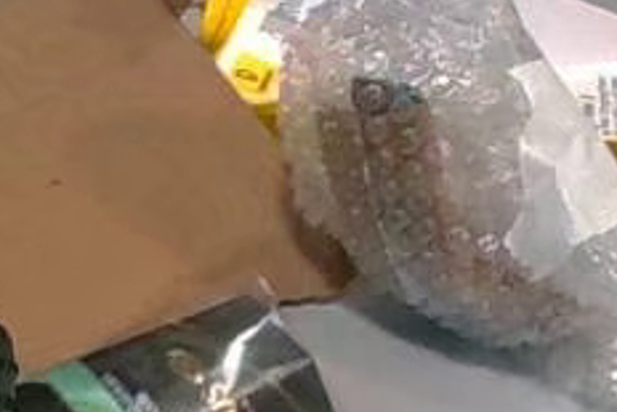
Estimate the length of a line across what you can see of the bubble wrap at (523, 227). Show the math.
True size: about 5.6 cm
Edges: (423, 314), (610, 152)
Size in the image = sqrt((610 - 423)^2 + (314 - 152)^2) = 247 px
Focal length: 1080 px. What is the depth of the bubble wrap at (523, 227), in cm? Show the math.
Distance from the camera = focal length * true size / size in the image = 1080 * 5.6 / 247 = 24.5 cm
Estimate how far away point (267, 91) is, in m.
0.32
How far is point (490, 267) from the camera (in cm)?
23.6
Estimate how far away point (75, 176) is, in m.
0.28
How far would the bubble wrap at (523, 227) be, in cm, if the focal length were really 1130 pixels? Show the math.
Distance from the camera = focal length * true size / size in the image = 1130 * 5.6 / 247 = 25.6 cm
